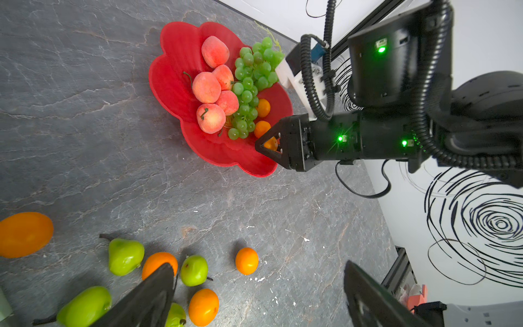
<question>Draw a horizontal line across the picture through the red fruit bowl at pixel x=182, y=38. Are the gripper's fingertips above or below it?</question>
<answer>Below.</answer>
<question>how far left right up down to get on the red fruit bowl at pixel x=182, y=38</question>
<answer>Left by 4 in; up by 5 in.</answer>
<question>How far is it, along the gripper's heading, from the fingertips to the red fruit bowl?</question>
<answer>10 in.</answer>
